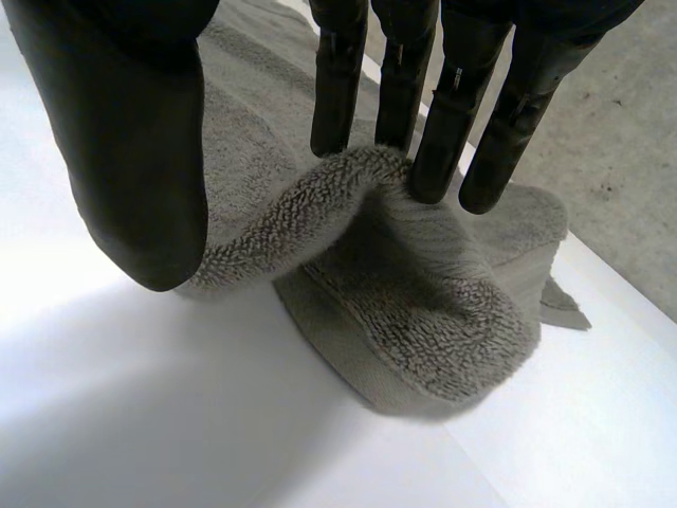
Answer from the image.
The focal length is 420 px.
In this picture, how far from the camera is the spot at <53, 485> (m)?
0.165 metres

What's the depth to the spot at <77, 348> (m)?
0.199 metres

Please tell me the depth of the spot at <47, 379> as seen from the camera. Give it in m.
0.186 metres

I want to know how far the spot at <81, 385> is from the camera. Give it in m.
0.190 metres

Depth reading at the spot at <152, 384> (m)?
0.203 metres

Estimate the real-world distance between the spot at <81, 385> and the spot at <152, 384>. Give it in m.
0.030 metres

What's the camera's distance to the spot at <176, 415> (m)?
0.199 metres

